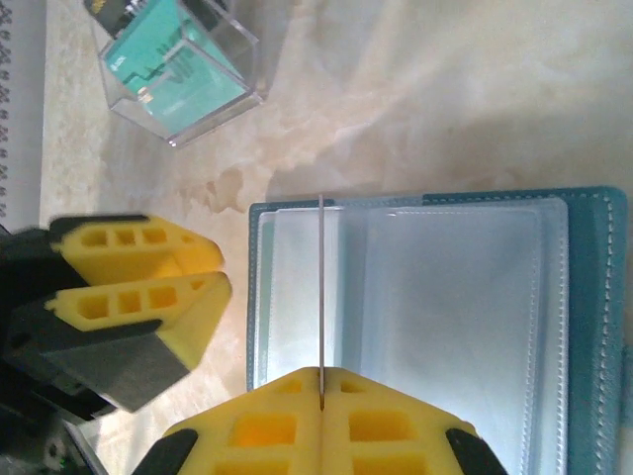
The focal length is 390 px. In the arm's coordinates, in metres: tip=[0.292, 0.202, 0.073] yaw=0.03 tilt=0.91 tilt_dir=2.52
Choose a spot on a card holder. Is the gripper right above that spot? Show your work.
Card holder: at (593, 328)
Going straight down, the gripper lands at: (431, 351)
Gap right in the picture ≈ 0.046 m
Gap up in the picture ≈ 0.013 m
Picture right, in the arm's axes = (cos(yaw), sin(yaw)) = (cos(0.03), sin(0.03)) = (1.000, 0.030)
Picture up, in the arm's axes = (-sin(yaw), cos(yaw)) = (-0.030, 1.000)
Move = gap right × picture right + gap up × picture up = 0.046 × (1.000, 0.030) + 0.013 × (-0.030, 1.000) = (0.046, 0.014) m
Goal = tip + move = (0.292, 0.202) + (0.046, 0.014) = (0.338, 0.216) m
Length of the move = √(0.046² + 0.014²) = 0.048 m
Lined up (within 0.02 m)? 0.048 ≥ 0.02, so no
